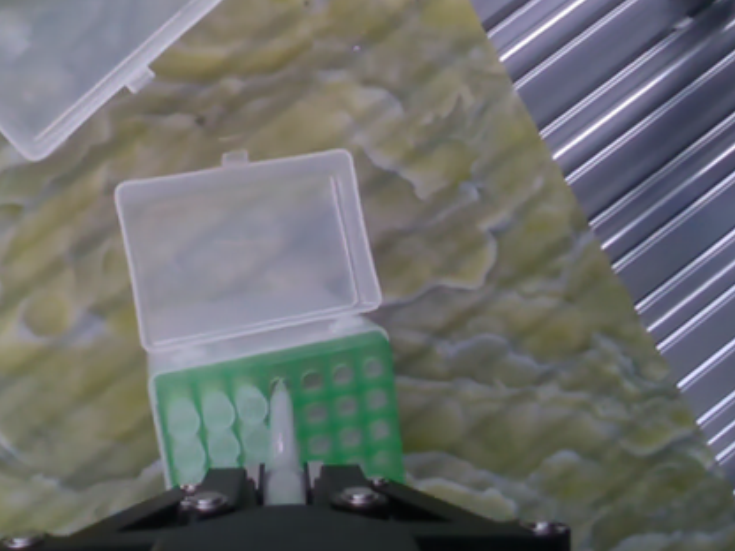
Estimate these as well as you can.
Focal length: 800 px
Estimate the camera's range to the surface at (9,216).
I'd say 47.0 cm.
I'm trying to figure out if the surface at (179,361) or the surface at (380,168) is closer to the camera. Which?
The surface at (179,361).
is the surface at (681,378) behind the surface at (306,212) depth-wise
(Y/N)
Y
